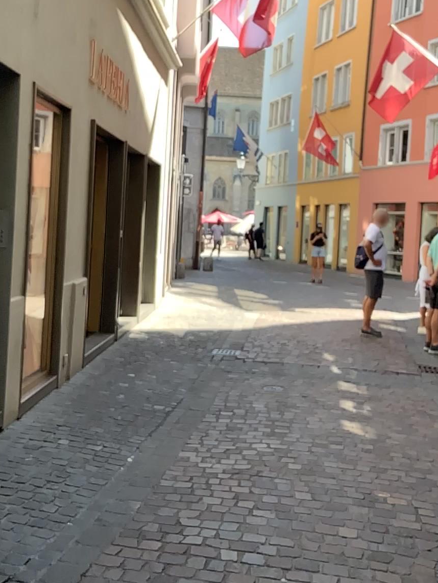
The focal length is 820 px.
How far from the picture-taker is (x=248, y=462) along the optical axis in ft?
16.5

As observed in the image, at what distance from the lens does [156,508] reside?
164 inches

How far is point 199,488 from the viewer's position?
14.7 ft

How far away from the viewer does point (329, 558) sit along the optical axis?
12.1 feet

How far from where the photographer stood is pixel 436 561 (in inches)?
148

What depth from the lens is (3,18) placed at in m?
4.76

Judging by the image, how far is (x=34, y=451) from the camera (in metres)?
4.96
